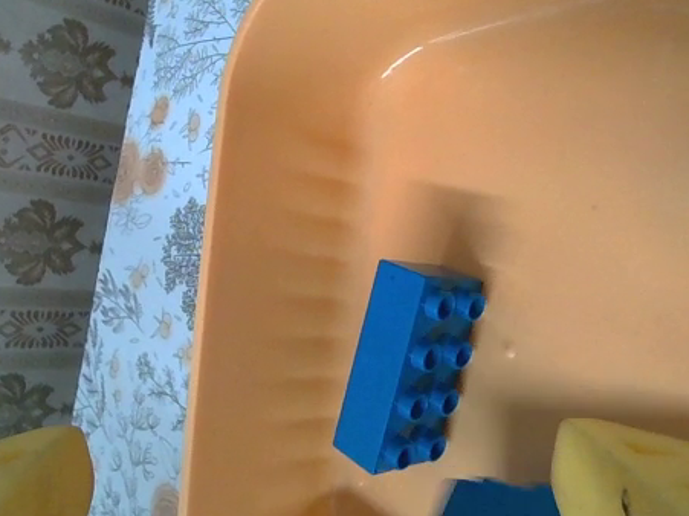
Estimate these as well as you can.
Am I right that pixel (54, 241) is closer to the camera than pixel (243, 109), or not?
no
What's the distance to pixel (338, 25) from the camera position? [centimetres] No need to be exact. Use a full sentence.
The camera is separated from pixel (338, 25) by 20 cm.
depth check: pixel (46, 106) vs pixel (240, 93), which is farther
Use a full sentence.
From the camera's viewpoint, the farther of pixel (46, 106) and pixel (240, 93) is pixel (46, 106).
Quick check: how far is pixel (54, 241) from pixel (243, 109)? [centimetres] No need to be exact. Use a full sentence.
Going straight from pixel (54, 241) to pixel (243, 109) covers 33 cm.
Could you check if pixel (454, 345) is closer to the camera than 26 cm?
yes
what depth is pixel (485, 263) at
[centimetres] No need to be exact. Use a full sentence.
In this image, the depth of pixel (485, 263) is roughly 20 cm.
